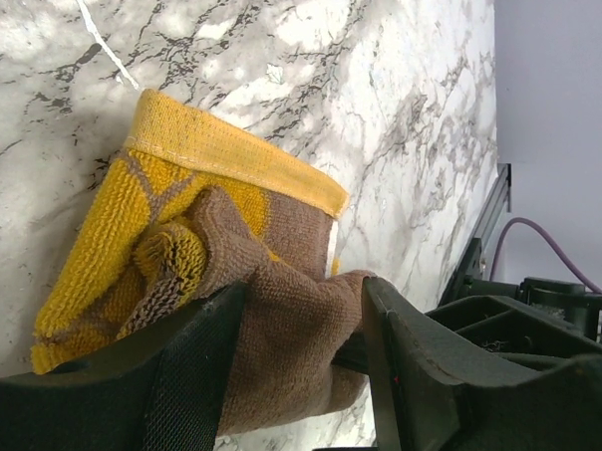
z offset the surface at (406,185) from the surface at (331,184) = 14.0 cm
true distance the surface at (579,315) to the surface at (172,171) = 41.2 cm
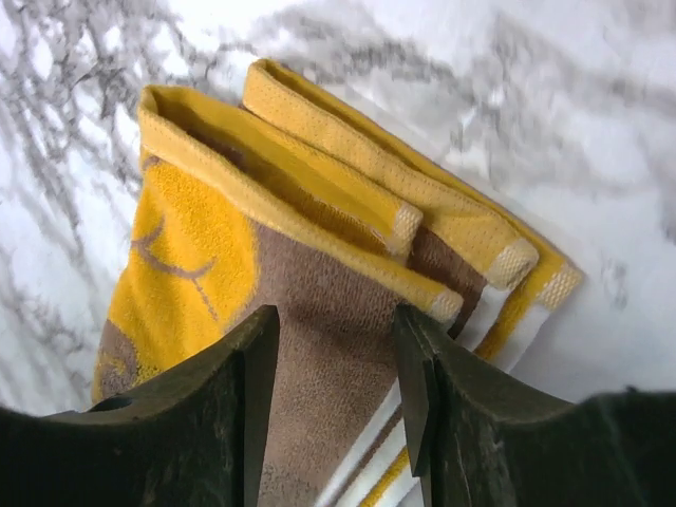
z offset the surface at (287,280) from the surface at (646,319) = 4.0 cm
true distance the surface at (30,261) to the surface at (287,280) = 24.2 cm
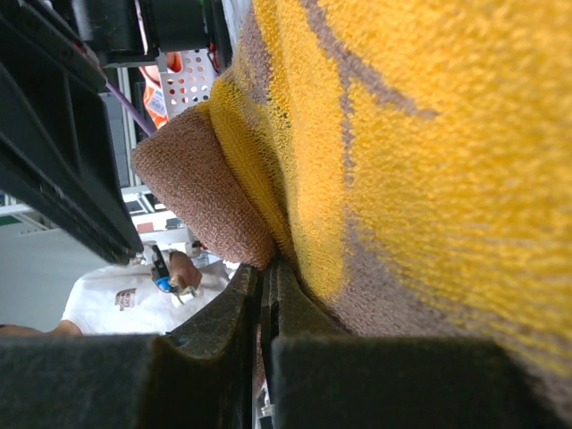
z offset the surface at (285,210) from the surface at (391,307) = 6.4 cm
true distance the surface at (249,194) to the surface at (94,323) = 118.3 cm
